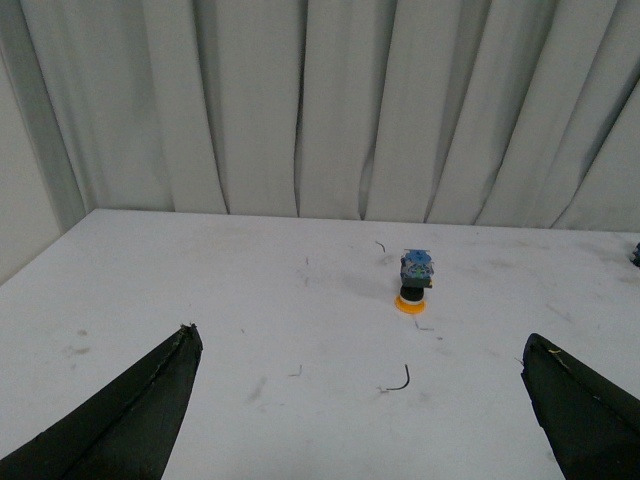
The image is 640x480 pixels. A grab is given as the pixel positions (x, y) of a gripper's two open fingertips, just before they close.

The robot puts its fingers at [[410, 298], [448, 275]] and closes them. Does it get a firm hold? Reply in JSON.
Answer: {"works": false, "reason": "slips"}

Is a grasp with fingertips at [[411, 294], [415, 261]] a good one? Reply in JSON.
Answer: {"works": true}

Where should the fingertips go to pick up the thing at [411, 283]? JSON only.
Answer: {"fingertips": [[390, 271], [440, 281]]}

